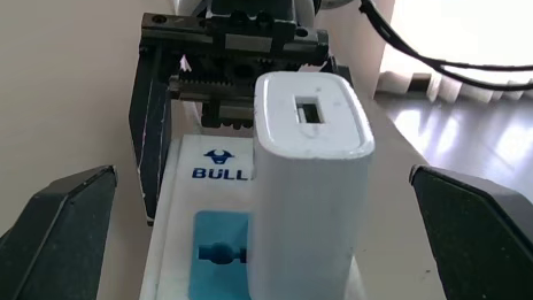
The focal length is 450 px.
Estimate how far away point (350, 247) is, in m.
0.099
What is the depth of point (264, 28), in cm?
18.1
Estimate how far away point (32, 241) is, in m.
0.067
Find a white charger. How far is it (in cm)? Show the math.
Position in the image: (307, 205)
Opposite edges: (253, 192), (364, 197)
Size in the image = √((364 - 253)² + (197 - 192)²) = 111 px
Physical size ≈ 2.3 cm
Depth = focal length · physical size / size in the image = 450 · 2.3 / 111 = 9.3 cm
